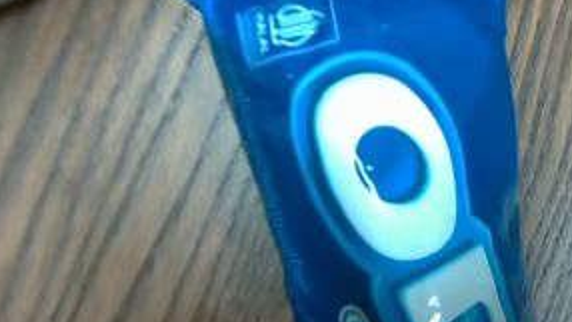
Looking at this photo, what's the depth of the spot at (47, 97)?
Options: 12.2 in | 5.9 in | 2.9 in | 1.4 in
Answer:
5.9 in
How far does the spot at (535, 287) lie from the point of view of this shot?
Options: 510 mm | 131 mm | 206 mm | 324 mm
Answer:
131 mm
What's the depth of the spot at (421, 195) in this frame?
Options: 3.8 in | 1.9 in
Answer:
3.8 in
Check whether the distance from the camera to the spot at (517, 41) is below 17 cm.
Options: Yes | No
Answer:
Yes
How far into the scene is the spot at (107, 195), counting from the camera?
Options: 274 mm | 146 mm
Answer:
146 mm
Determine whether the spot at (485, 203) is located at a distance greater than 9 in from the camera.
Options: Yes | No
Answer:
No
